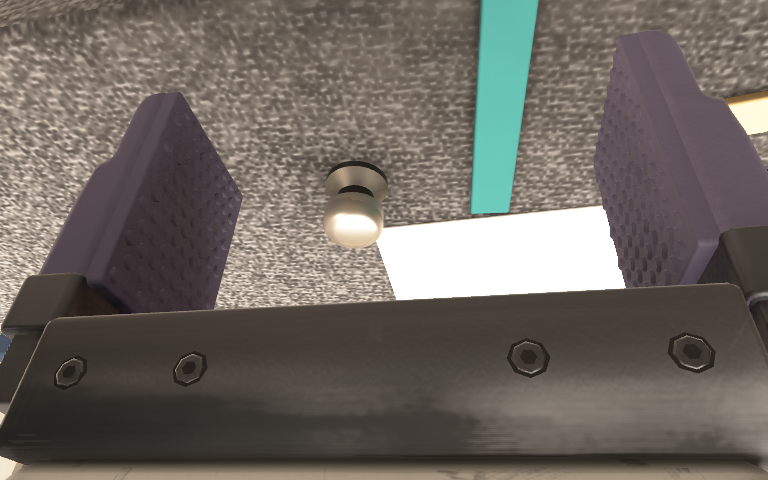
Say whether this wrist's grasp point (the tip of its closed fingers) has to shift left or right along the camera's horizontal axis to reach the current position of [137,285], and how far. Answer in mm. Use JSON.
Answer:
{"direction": "left", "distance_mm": 51}

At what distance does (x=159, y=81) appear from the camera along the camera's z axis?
1.022 feet

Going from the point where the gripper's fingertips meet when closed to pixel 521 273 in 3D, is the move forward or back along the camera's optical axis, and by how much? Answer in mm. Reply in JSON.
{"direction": "forward", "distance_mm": 323}

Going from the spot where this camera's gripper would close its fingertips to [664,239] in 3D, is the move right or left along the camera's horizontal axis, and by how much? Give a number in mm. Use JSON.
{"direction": "right", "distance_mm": 43}

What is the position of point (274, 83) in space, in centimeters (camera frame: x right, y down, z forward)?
(-6.4, -9.2, 31.0)

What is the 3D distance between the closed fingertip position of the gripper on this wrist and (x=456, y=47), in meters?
0.181

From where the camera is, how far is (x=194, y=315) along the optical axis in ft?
0.244

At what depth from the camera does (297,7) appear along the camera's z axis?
0.272m

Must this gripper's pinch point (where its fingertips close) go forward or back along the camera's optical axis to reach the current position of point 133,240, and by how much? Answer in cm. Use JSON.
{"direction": "back", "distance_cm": 2.9}

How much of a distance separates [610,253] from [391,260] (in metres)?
0.177

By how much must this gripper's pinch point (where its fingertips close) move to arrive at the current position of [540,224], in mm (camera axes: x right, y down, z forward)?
(115, 15, 271)

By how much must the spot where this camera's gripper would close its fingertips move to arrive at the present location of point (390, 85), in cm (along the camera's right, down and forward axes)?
(0.0, -6.3, 18.0)

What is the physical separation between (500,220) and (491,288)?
3.75 inches

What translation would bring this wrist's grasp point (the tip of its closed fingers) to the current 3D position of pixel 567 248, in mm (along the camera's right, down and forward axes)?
(144, 34, 294)

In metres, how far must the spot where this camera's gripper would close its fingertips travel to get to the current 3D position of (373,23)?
0.173

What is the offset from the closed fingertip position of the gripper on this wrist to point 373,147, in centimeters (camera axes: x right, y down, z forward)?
(-1.0, -3.4, 21.9)

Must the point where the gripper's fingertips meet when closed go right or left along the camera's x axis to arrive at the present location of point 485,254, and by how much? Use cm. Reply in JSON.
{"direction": "right", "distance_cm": 8.0}

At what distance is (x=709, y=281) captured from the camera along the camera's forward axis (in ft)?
0.258

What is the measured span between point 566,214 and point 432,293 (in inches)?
5.75

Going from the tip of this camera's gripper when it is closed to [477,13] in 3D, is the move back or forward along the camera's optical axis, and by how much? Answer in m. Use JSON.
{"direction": "forward", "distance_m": 0.143}
